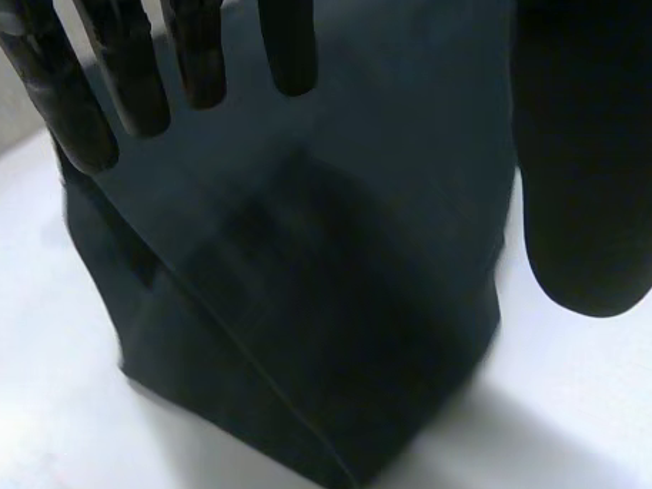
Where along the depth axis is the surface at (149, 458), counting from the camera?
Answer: Estimated at 19.7 centimeters.
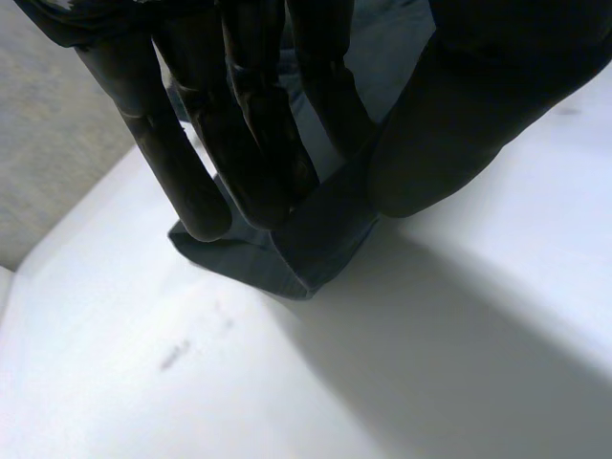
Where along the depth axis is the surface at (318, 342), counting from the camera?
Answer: Estimated at 19.6 centimeters.
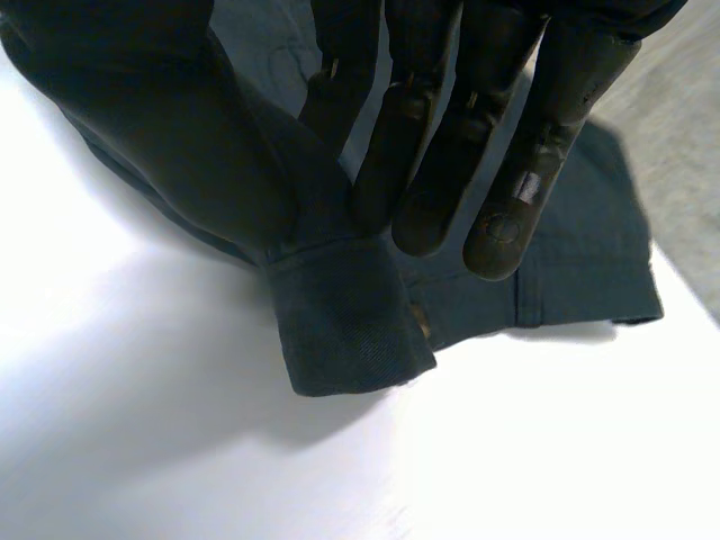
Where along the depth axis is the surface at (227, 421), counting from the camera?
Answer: Estimated at 15.8 centimeters.
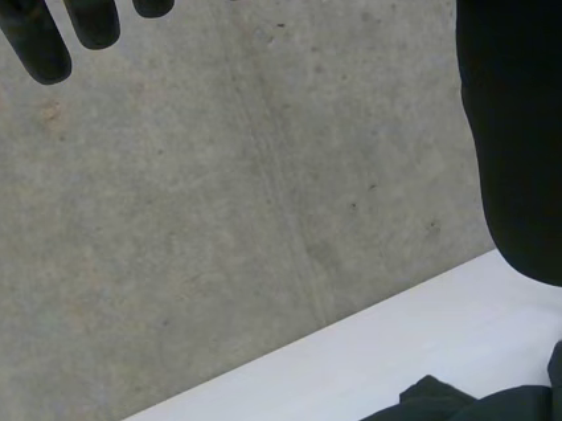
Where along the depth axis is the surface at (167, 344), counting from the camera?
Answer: Estimated at 70.4 centimeters.
